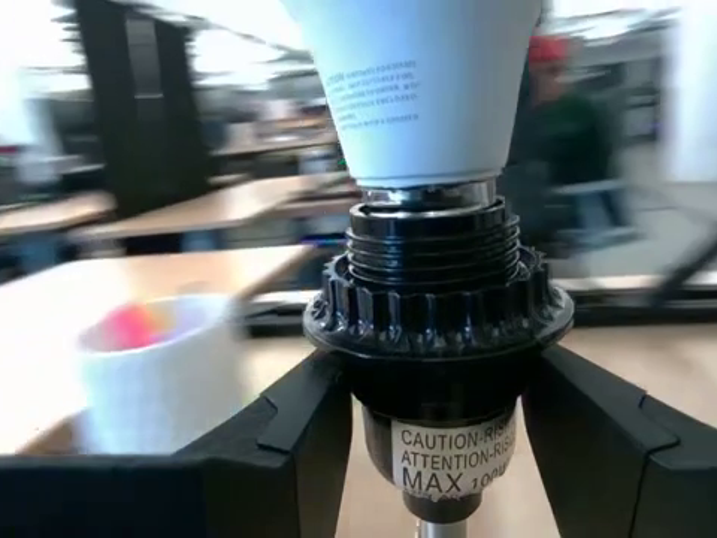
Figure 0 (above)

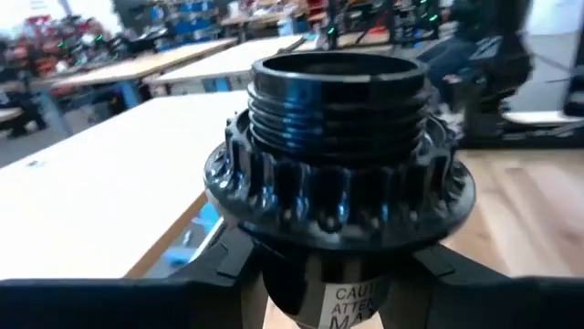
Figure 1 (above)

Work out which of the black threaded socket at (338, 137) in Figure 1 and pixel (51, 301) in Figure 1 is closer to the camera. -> Pixel (51, 301) in Figure 1
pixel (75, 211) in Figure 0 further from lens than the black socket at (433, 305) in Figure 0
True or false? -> True
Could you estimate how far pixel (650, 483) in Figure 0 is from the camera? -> About 5.6 centimetres
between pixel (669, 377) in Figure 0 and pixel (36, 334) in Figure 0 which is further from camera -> Pixel (36, 334) in Figure 0
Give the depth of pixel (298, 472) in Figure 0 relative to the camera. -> About 6.2 centimetres
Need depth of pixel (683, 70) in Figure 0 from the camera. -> About 394.6 centimetres
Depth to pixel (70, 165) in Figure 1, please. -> About 80.7 centimetres
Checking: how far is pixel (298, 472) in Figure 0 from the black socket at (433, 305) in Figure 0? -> About 3.5 centimetres
